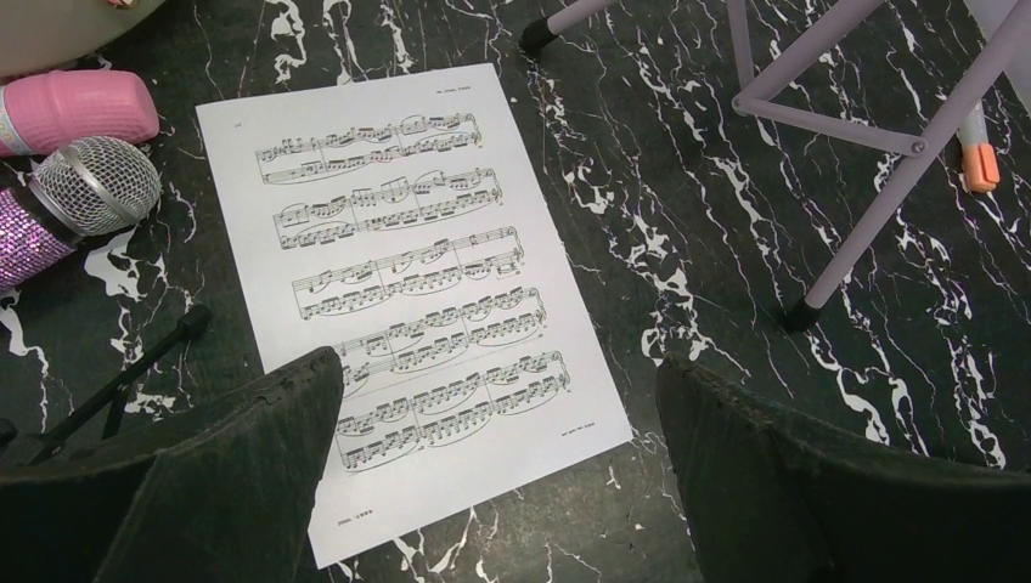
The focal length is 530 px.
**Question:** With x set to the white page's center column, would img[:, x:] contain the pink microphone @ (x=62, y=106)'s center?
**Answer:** no

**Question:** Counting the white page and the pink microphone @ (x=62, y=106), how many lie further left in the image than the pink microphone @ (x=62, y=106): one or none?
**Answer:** none

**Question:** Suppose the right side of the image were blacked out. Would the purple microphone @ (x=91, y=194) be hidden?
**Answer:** no

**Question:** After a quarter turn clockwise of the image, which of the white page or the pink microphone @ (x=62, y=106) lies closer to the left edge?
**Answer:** the white page

